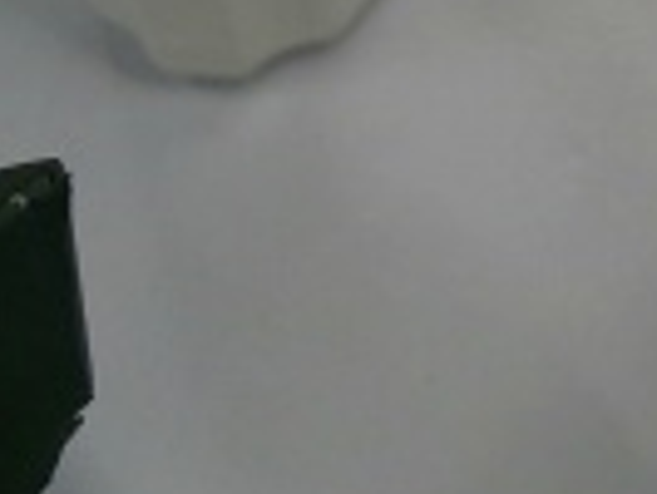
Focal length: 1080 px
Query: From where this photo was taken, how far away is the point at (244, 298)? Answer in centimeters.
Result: 15.3 cm
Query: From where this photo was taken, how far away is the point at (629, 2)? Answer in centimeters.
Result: 16.4 cm
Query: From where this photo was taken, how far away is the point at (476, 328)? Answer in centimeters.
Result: 14.6 cm
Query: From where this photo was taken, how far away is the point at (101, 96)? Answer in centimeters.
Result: 17.2 cm
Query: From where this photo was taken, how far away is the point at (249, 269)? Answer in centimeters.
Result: 15.5 cm
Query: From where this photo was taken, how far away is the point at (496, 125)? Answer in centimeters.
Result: 15.9 cm
